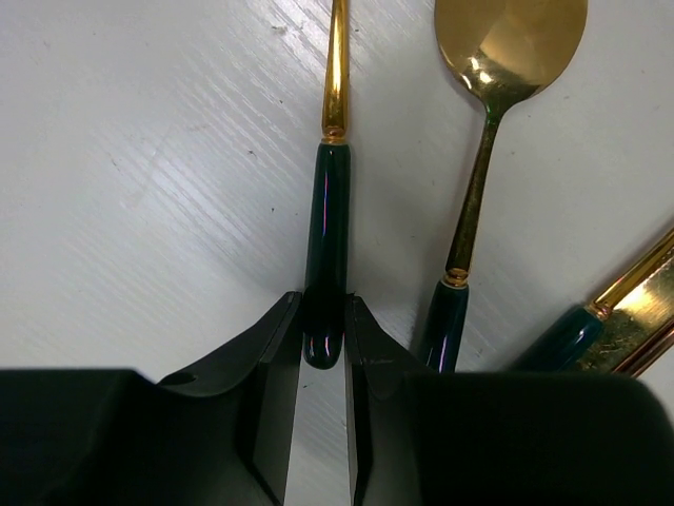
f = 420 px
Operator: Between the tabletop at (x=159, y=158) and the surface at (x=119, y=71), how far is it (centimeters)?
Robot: 2.8
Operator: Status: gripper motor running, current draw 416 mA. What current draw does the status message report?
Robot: The status message reports a current draw of 416 mA.
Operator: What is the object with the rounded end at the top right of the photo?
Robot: It is a gold-coloured spoon with a dark green handle.
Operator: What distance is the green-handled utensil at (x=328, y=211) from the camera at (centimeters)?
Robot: 13.2
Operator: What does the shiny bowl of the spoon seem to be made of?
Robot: Gold-coloured metal
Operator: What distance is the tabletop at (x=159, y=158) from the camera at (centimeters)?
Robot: 13.7
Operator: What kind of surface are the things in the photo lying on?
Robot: They are lying on a pale, whitish-grey surface with faint streaks and small specks.
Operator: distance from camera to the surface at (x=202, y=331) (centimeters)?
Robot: 15.8
